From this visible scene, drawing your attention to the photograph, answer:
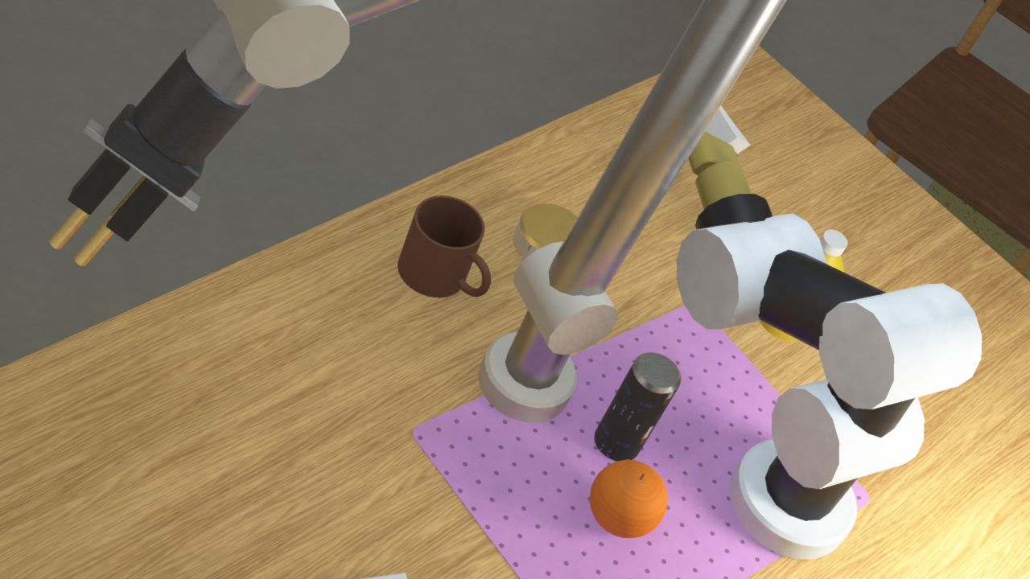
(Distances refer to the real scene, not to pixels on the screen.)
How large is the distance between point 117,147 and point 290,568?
49.7 centimetres

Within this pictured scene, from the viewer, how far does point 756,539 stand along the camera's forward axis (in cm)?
164.3

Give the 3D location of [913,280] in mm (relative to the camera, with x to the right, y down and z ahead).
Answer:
(519, -12, 2002)

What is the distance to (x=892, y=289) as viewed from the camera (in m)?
1.98

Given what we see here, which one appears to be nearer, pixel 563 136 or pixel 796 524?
pixel 796 524

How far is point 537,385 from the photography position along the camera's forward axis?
164.6 centimetres

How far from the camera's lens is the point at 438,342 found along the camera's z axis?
1702 mm

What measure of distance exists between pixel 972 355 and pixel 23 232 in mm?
1919

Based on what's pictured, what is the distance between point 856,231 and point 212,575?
3.303 feet

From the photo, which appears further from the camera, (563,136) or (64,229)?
(563,136)

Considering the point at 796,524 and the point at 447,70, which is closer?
the point at 796,524

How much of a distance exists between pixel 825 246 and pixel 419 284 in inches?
18.44

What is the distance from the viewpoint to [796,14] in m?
4.03

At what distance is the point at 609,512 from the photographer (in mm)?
1555

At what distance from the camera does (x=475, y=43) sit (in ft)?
11.71

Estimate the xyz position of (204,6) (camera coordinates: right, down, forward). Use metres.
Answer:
(-0.682, -0.622, 3.382)

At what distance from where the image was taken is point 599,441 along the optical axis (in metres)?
1.66
